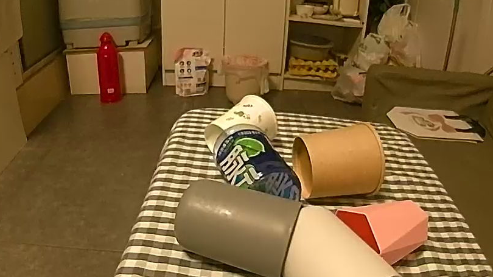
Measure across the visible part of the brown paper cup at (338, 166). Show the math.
Physical size ≈ 7.4 cm
Endpoints: (336, 129), (340, 195)
Size in pixels = √((340 − 336)² + (195 − 129)²) = 66 px
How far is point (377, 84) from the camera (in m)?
1.163
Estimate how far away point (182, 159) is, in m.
0.496
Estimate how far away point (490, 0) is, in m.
1.107
